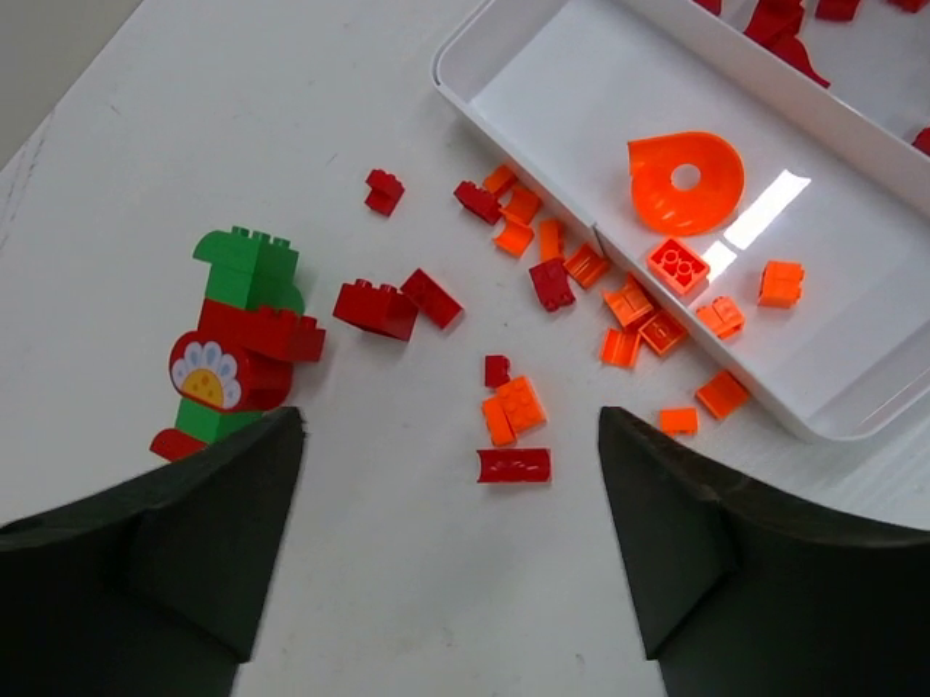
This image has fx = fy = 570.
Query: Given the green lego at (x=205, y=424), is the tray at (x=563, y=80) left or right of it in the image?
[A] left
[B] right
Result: B
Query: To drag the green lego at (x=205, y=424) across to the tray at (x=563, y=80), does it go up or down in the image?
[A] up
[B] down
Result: A
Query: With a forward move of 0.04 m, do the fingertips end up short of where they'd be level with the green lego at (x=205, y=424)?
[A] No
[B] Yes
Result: B
